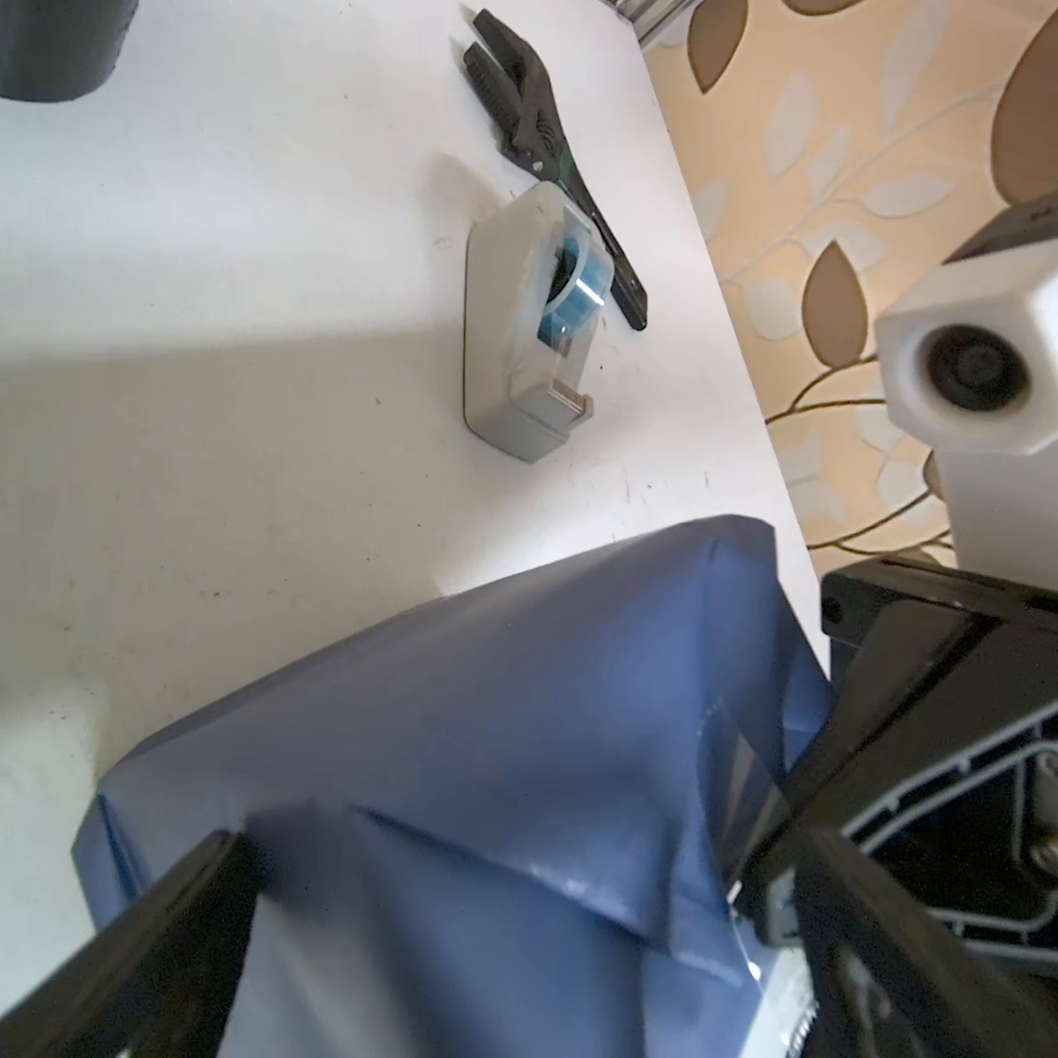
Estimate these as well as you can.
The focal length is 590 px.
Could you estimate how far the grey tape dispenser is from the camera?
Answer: roughly 271 mm
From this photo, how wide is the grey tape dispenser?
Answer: roughly 65 mm
